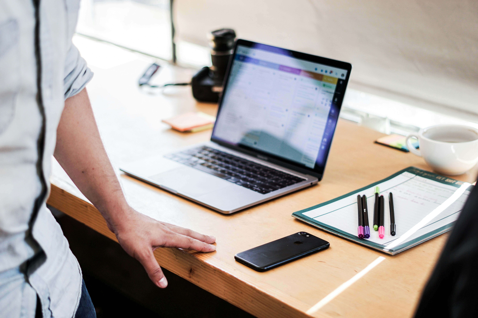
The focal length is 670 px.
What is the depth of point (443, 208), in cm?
105.7
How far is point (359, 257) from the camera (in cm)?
95.9
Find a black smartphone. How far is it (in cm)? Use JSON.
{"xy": [281, 251], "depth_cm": 95.9}
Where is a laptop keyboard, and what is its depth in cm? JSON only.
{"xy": [236, 169], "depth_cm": 118.9}
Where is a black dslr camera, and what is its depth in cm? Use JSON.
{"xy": [217, 70], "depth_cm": 160.4}
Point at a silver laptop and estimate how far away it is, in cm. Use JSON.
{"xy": [258, 131], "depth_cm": 123.9}
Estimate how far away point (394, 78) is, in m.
1.44
